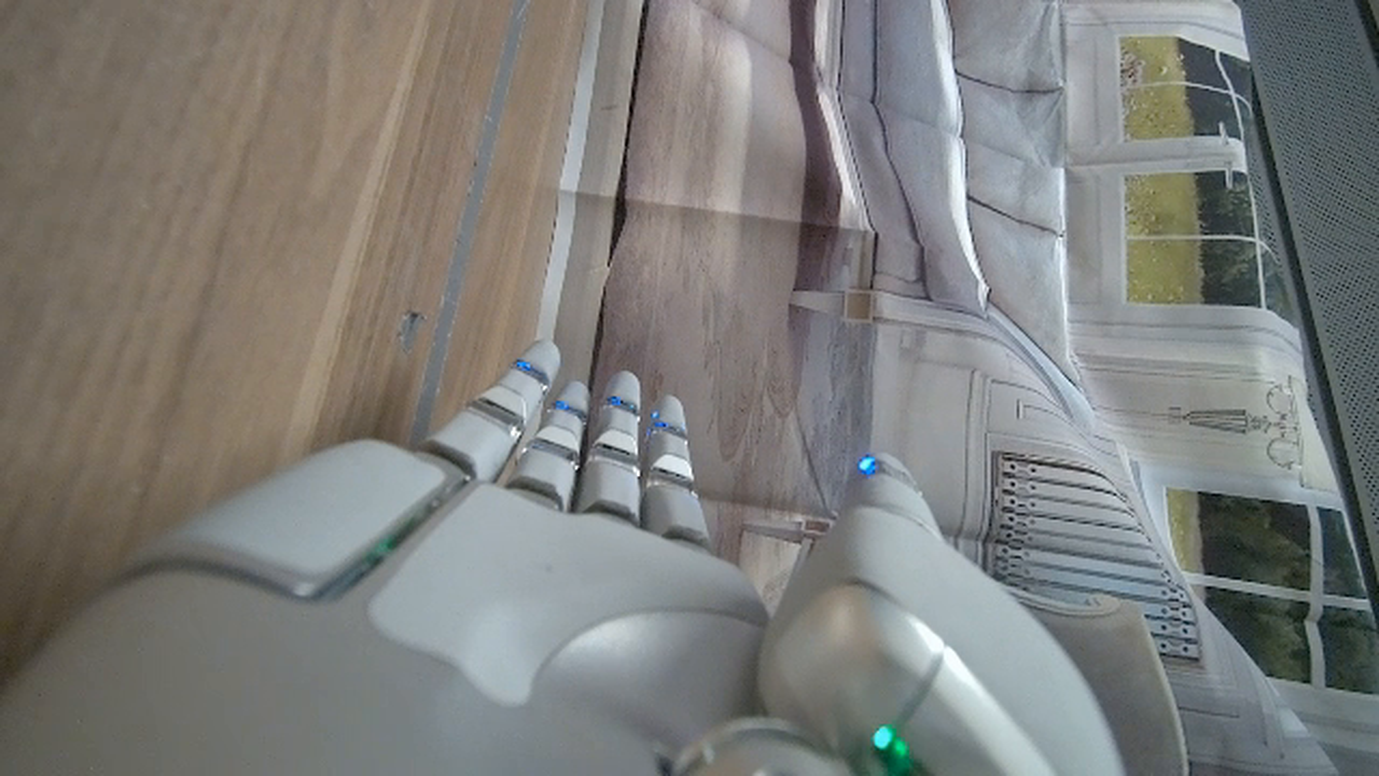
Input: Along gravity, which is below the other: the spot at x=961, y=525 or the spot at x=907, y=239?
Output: The spot at x=907, y=239
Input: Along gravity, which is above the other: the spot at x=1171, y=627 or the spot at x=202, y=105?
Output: The spot at x=1171, y=627
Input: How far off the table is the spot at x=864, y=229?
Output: 27.6 cm
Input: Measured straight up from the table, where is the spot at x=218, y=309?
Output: 0.0 cm
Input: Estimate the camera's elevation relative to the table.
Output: 9.5 cm
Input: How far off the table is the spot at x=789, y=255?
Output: 21.2 cm
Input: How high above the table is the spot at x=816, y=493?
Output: 25.2 cm
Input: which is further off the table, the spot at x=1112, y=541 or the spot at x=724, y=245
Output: The spot at x=1112, y=541
